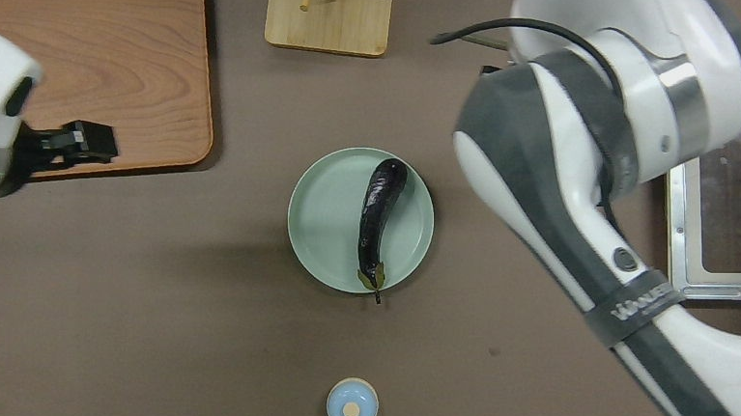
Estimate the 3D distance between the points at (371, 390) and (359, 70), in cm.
41.3
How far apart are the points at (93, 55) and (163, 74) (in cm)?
9.7
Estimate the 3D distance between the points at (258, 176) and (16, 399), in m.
0.41
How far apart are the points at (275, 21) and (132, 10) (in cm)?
19.1
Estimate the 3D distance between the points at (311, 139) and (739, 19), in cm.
59.2
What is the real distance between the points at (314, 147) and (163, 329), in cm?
30.3
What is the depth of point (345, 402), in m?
0.79
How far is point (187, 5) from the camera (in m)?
0.87
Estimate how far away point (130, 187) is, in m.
0.85
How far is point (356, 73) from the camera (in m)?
0.87
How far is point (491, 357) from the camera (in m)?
0.84
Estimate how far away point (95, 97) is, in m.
0.85
